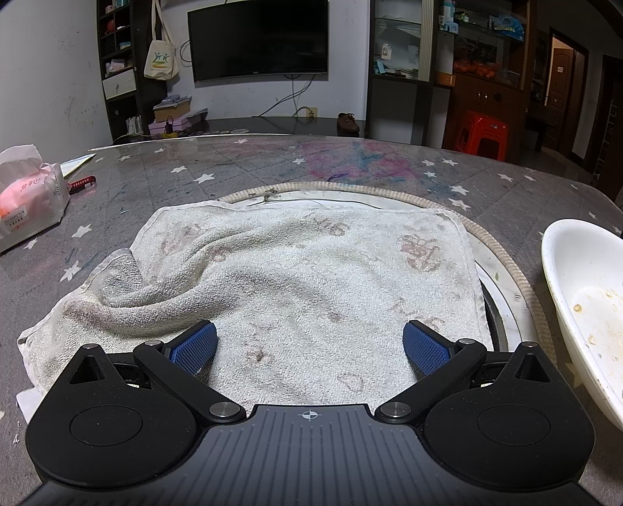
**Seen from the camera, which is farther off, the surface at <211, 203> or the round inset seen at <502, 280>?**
The surface at <211, 203>.

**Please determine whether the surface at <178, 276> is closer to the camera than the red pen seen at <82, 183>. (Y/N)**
Y.

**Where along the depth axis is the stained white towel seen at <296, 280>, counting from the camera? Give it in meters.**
0.178 meters.

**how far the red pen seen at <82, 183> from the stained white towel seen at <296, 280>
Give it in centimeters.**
35.1 centimeters.

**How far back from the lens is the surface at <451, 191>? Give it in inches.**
11.3 inches.

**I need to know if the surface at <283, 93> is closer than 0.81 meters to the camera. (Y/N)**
N.

